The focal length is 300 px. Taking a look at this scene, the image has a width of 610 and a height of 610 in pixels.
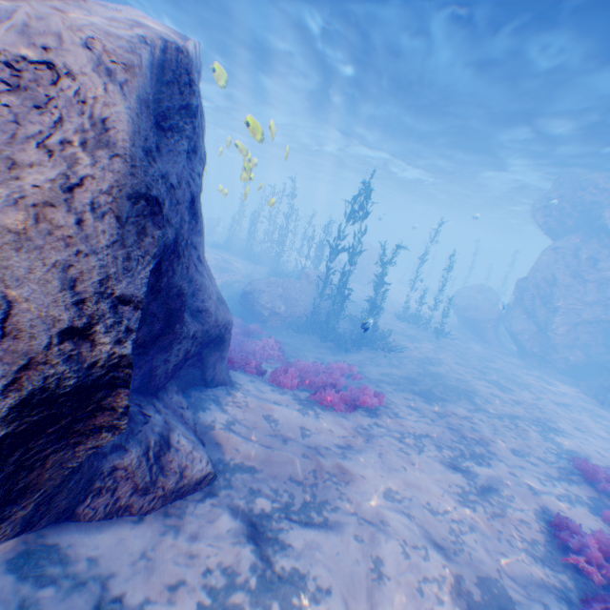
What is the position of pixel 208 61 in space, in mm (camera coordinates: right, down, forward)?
(-6279, -15807, 19797)

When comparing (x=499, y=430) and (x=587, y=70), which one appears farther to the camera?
(x=587, y=70)

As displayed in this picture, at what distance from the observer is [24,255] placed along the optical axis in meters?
2.21

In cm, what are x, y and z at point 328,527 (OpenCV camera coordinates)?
(38, 361, 495)

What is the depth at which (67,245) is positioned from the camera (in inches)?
92.4

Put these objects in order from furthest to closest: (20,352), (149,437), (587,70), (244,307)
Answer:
1. (244,307)
2. (587,70)
3. (149,437)
4. (20,352)

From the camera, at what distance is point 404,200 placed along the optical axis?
164ft

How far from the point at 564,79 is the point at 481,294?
17.5 meters

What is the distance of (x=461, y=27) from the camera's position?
11.1 meters

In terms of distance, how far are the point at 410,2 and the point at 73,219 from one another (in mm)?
13977

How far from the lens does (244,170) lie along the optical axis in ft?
28.2

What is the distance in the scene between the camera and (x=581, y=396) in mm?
16266

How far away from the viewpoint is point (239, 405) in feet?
23.1

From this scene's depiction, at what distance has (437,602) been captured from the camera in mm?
4312

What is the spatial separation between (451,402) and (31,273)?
39.8ft

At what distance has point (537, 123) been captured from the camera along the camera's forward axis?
15.9 meters

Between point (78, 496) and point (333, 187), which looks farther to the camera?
point (333, 187)

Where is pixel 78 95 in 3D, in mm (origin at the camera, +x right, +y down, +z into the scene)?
(-1940, -1793, 2613)

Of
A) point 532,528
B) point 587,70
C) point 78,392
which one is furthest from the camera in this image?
point 587,70

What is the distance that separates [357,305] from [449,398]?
12096mm

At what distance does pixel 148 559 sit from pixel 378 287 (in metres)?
15.0

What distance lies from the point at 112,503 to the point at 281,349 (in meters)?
11.3

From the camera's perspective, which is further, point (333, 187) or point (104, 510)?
point (333, 187)
